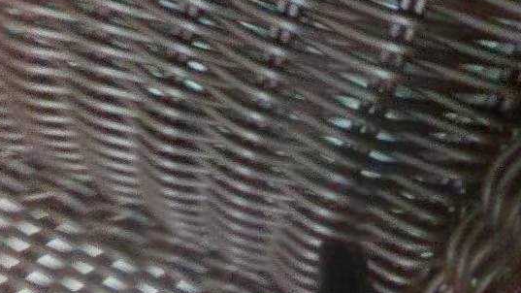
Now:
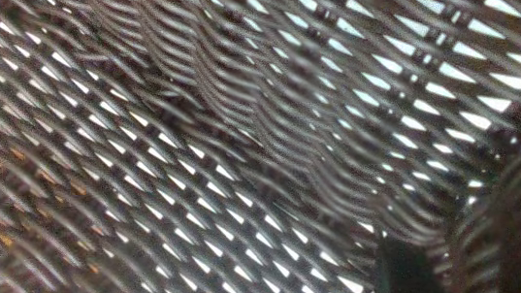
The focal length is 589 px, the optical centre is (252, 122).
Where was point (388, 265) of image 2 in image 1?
on the gripper
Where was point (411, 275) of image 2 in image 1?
on the gripper
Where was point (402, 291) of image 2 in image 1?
on the gripper
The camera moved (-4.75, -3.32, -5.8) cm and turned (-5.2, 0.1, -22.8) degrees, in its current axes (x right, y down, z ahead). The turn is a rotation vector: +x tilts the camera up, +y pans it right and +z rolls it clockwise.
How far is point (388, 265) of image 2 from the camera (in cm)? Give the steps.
Match in image 1: it moves with the camera, so can't triangulate
Estimated depth ≈ 11.4 cm
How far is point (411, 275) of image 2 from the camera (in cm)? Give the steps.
Match in image 1: it moves with the camera, so can't triangulate
Estimated depth ≈ 10.7 cm
